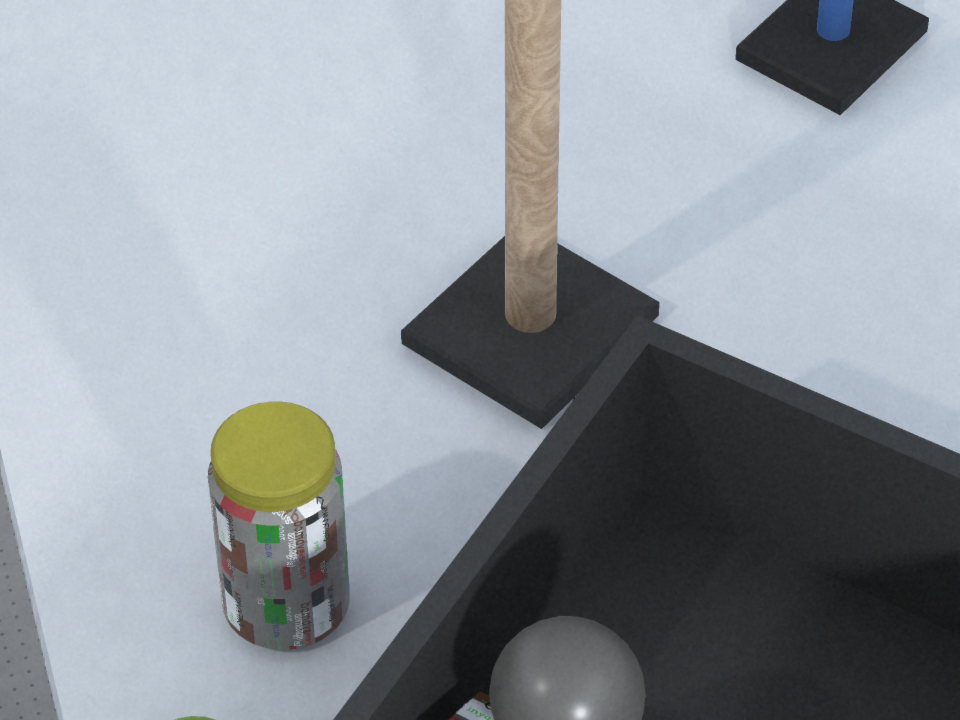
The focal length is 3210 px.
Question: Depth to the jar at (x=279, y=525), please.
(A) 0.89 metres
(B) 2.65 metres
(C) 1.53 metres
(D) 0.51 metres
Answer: C

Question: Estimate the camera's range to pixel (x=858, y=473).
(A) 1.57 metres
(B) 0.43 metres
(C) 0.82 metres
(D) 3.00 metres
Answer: A

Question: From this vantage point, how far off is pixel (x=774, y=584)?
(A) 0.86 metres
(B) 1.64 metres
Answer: B

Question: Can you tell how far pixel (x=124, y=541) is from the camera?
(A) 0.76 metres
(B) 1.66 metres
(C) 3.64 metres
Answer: B

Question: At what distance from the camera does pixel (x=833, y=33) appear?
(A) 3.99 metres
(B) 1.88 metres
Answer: B

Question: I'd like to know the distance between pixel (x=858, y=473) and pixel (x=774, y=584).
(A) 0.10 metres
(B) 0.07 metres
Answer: A

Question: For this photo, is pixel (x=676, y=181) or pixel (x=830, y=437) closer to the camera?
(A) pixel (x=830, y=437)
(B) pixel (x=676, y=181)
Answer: A

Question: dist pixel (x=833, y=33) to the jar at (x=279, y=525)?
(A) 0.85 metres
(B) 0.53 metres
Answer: B

